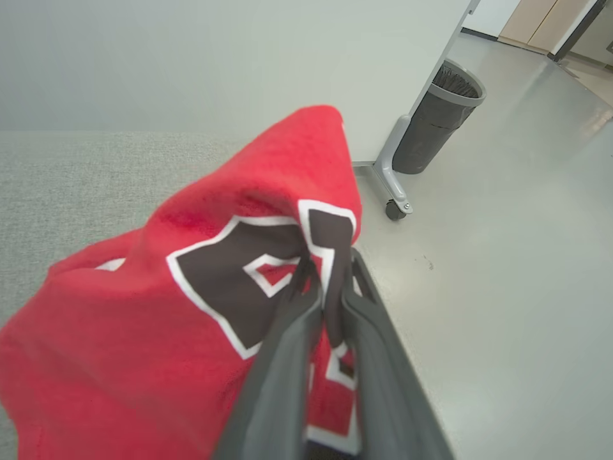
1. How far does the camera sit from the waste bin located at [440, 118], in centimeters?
91.5 centimeters
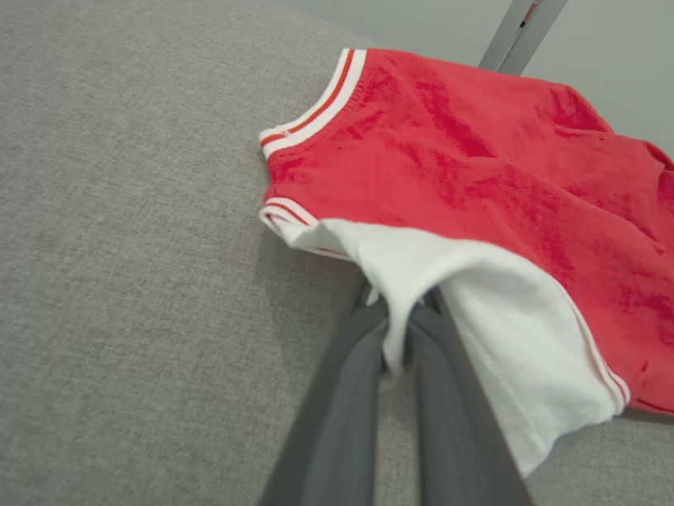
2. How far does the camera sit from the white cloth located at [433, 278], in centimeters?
8.6 centimeters
